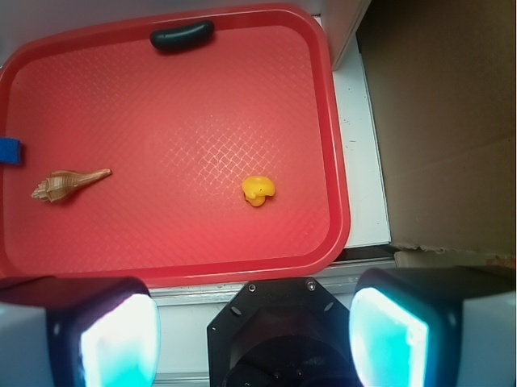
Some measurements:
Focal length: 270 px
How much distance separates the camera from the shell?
In camera coordinates, the shell has a depth of 11.2 inches.
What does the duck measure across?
In reality, the duck is 1.4 inches wide.
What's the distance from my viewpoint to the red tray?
The camera sees the red tray at a depth of 12.1 inches.
